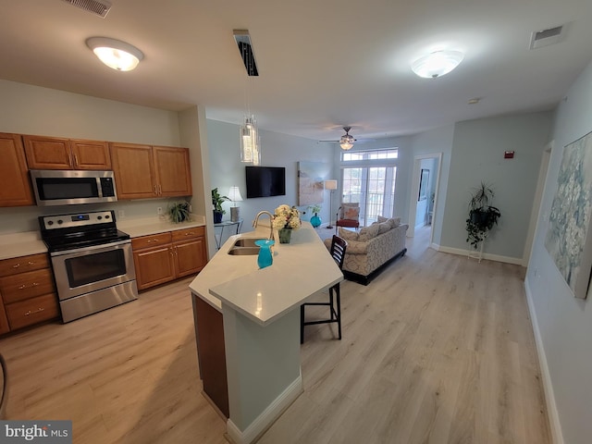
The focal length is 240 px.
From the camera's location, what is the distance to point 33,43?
1.82 meters

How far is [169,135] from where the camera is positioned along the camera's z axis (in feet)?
12.5

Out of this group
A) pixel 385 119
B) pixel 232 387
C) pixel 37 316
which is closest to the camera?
pixel 232 387

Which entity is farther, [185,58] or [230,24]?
[185,58]

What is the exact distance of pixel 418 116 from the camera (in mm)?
4113

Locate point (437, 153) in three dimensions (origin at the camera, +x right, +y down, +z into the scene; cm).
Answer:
(323, -157, 536)

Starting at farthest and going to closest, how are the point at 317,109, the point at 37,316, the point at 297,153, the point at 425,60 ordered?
the point at 297,153 > the point at 317,109 > the point at 37,316 > the point at 425,60

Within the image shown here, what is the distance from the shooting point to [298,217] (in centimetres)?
247

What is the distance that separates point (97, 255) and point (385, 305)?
11.9ft

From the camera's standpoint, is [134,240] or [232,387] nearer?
[232,387]

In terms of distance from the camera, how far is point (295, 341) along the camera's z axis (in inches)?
69.4

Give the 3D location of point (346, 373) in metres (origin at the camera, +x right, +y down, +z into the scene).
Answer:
(0.44, 1.31, 2.04)

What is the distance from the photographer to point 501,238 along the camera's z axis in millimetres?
4520

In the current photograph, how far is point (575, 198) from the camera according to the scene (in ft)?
6.00

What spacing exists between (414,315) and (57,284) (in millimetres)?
4100

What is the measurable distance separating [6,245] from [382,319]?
4346mm

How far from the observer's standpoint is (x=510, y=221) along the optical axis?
4.40 m

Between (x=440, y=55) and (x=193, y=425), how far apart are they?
331 centimetres

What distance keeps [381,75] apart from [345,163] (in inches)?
216

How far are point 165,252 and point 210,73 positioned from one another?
2462 millimetres

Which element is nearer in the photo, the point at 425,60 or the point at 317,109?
the point at 425,60

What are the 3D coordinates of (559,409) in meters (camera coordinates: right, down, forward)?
(1.74, 1.24, 1.56)

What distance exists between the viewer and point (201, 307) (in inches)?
64.1
